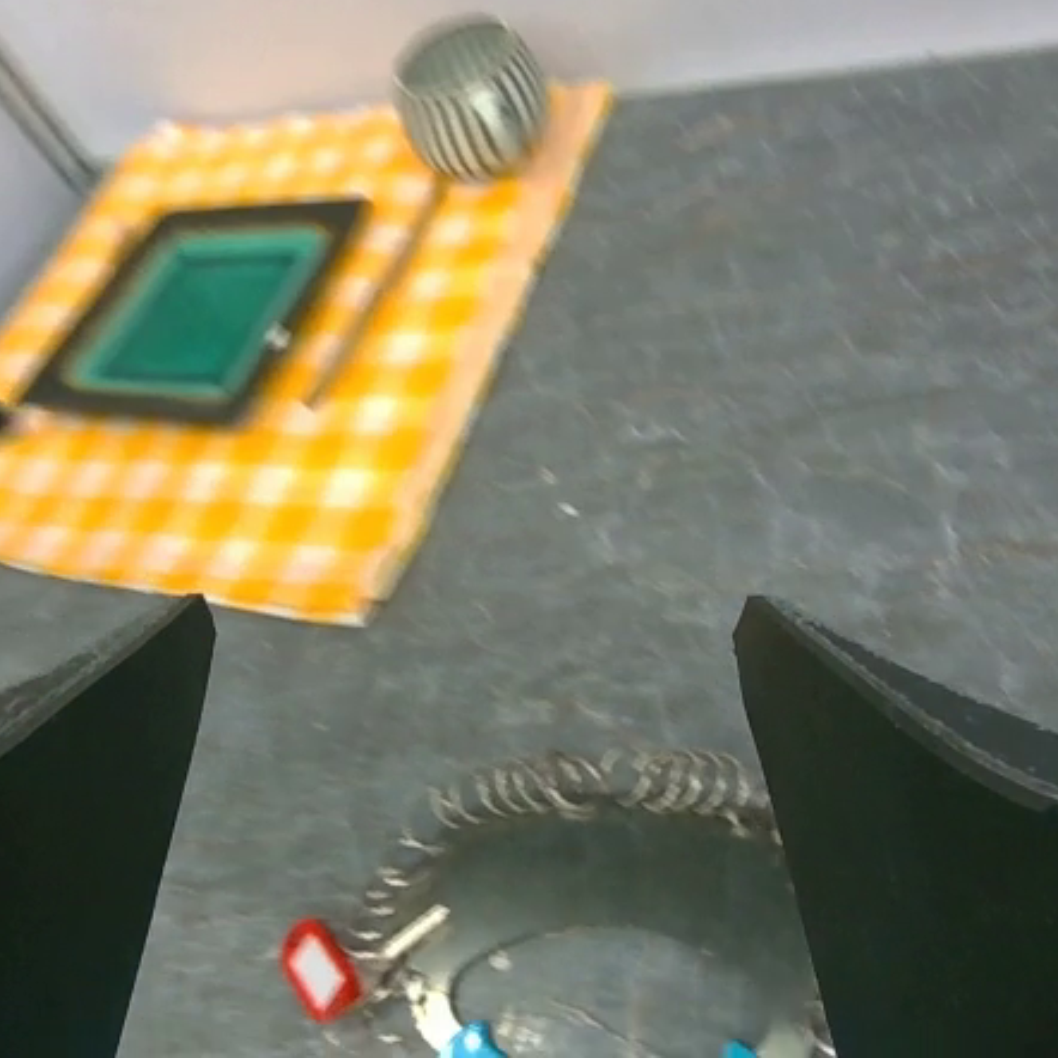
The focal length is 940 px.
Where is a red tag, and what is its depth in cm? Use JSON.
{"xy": [314, 963], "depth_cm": 36.0}
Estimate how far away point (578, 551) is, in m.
0.443
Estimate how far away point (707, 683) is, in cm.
38.2
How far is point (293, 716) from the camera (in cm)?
44.2
